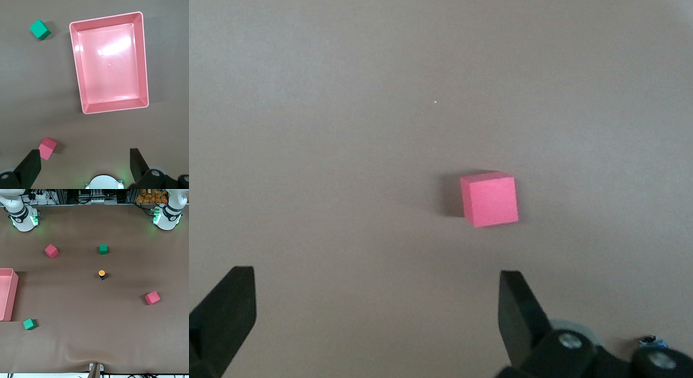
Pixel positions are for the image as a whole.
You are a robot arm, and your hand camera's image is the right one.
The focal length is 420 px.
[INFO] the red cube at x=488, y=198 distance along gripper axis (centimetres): 37.3
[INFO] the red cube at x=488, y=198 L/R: right
